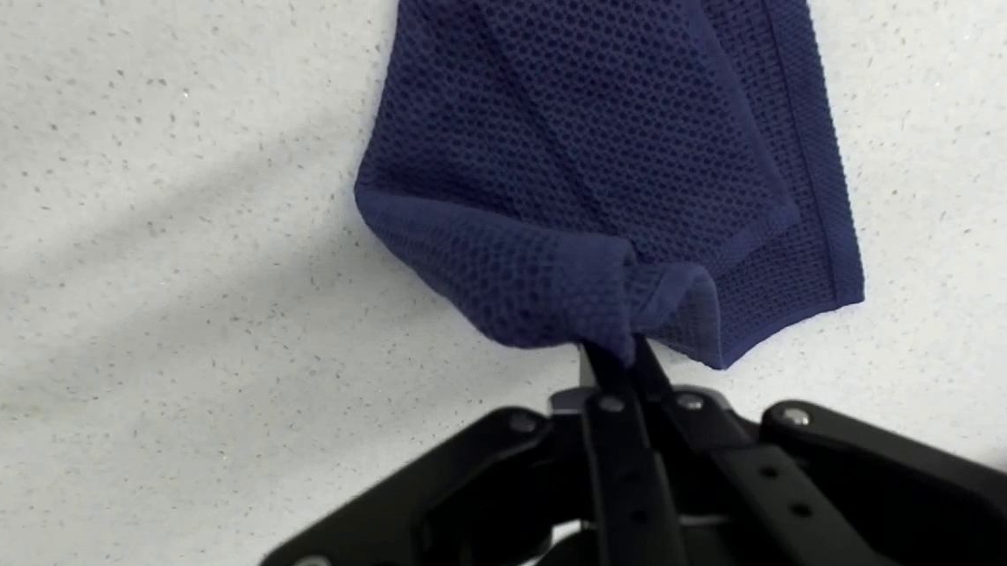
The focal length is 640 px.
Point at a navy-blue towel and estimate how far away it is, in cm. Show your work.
Pixel: (603, 189)
Opposite edges: (356, 184), (844, 184)
Apparent span = 844 - 356 = 488 px
Real span ~ 23.9 cm
Depth = focal length * real span / apparent span = 640 * 23.9 / 488 = 31.3 cm
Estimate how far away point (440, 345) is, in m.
0.347
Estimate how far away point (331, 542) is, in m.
0.090
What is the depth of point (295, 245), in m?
0.308
